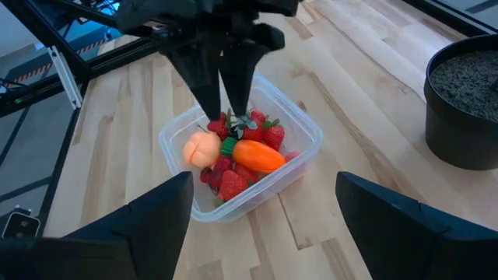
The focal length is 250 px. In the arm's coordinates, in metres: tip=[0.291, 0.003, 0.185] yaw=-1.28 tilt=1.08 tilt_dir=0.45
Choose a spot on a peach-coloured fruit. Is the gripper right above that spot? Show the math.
Peach-coloured fruit: at (201, 148)
Going straight down, the gripper lands at: (316, 277)
Error right in the image ~ -0.121 m
Error up in the image ~ 0.154 m
Image right, in the arm's axes = (cos(yaw), sin(yaw)) = (cos(-1.28), sin(-1.28)) = (0.287, -0.958)
Image up, in the arm's axes = (-sin(yaw), cos(yaw)) = (0.958, 0.287)
Move = error right * image right + error up * image up = -0.121 * (0.287, -0.958) + 0.154 * (0.958, 0.287) = (0.113, 0.160) m
Goal = tip + move = (0.291, 0.003) + (0.113, 0.160) = (0.404, 0.163) m
Distance to move = sqrt(0.113**2 + 0.160**2) = 0.196 m
Lined up (within 0.02 m)? 0.196 >= 0.02, so no
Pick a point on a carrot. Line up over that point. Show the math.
Carrot: at (258, 155)
Going straight down, the gripper lands at: (316, 277)
Error right in the image ~ -0.046 m
Error up in the image ~ 0.133 m
Image right, in the arm's axes = (cos(yaw), sin(yaw)) = (cos(-1.28), sin(-1.28)) = (0.287, -0.958)
Image up, in the arm's axes = (-sin(yaw), cos(yaw)) = (0.958, 0.287)
Move = error right * image right + error up * image up = -0.046 * (0.287, -0.958) + 0.133 * (0.958, 0.287) = (0.114, 0.082) m
Goal = tip + move = (0.291, 0.003) + (0.114, 0.082) = (0.405, 0.085) m
Distance to move = sqrt(0.114**2 + 0.082**2) = 0.140 m
Lined up before the move (within 0.02 m)? 0.140 >= 0.02, so no
